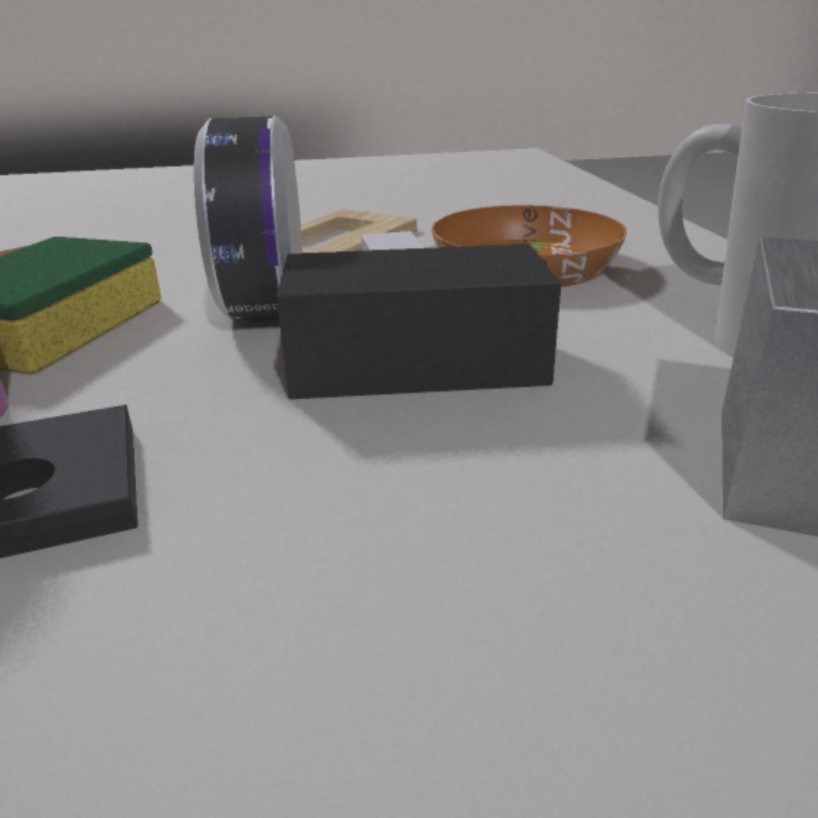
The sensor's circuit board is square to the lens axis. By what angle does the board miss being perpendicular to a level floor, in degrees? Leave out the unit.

29

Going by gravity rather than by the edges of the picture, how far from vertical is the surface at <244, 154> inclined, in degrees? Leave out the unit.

50

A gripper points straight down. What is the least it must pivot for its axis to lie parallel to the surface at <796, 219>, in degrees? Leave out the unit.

3

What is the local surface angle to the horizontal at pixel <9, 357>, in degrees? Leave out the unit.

90

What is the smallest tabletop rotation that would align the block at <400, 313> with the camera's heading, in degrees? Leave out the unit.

87

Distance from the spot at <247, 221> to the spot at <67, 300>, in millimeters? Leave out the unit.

84

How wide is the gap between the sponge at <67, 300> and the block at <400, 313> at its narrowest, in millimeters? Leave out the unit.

88

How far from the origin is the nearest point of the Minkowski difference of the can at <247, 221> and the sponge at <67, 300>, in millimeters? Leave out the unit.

35

